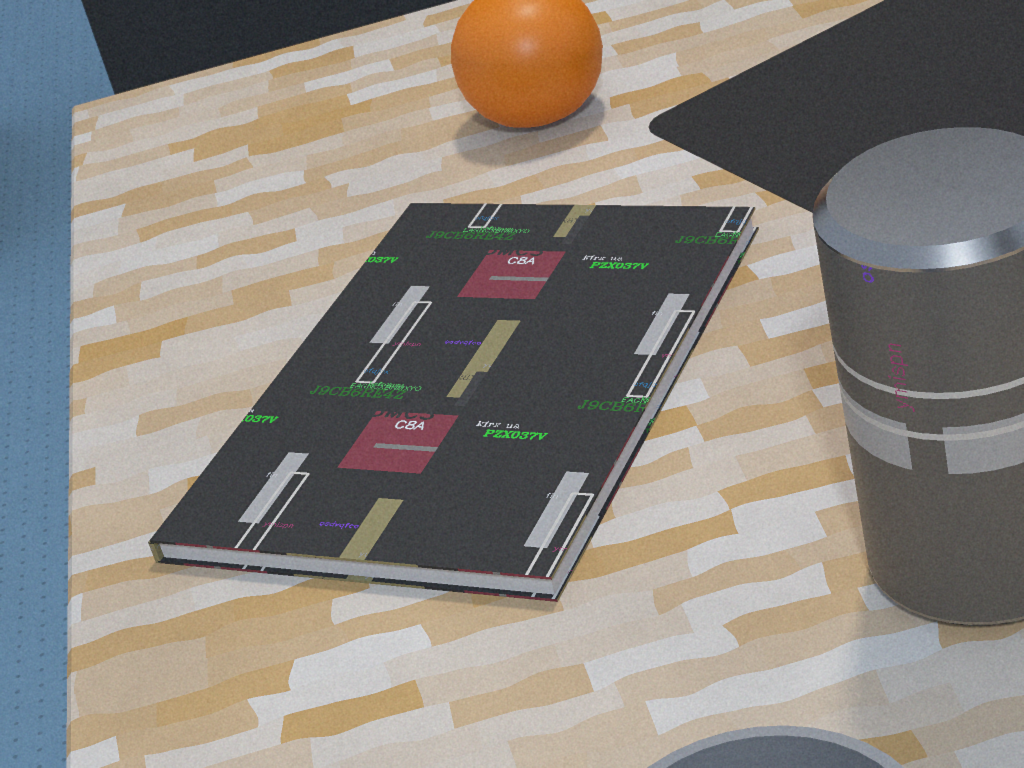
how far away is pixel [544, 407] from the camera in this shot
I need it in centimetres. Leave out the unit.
70
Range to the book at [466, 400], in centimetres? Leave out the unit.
71
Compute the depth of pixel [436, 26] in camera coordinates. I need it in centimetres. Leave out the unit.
99
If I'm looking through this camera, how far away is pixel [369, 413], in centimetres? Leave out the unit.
72
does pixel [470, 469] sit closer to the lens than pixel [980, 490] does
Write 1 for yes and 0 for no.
0
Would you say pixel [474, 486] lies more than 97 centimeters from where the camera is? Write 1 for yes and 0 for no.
0
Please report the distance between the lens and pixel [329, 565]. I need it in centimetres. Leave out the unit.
66
